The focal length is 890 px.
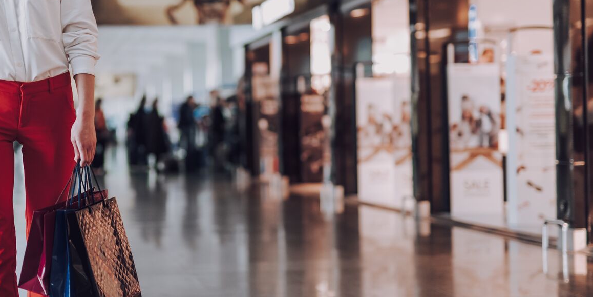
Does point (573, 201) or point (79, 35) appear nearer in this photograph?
point (79, 35)

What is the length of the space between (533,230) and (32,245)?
19.5ft

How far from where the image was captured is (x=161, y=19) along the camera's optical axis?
13.7 meters

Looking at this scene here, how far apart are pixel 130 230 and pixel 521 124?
11.8 feet

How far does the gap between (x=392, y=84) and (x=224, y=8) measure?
3855 mm

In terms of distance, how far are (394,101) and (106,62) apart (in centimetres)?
3716

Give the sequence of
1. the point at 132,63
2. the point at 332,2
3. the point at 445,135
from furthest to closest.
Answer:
1. the point at 132,63
2. the point at 332,2
3. the point at 445,135

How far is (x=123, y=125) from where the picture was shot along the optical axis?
5562cm

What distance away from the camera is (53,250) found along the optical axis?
2282 mm

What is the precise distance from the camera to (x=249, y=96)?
16.9m

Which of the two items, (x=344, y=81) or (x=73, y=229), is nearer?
(x=73, y=229)

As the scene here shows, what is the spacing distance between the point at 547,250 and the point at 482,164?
2588mm

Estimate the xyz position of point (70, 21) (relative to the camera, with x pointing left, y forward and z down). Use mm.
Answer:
(620, 2419, -349)

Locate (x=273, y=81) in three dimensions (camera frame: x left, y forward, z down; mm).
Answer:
(398, 15116, -1131)

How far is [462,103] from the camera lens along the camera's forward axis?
29.4 feet

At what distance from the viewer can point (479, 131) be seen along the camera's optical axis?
8996mm

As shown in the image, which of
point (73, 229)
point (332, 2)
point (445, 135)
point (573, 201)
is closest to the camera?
point (73, 229)

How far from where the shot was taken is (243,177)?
16623 mm

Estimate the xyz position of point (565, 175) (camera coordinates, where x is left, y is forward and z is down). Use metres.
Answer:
(-1.98, 6.67, 0.19)

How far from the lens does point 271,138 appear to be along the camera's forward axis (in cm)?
1517

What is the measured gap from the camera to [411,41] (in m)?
9.20

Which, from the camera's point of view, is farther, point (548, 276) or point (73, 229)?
point (548, 276)

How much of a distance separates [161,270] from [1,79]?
3.32m
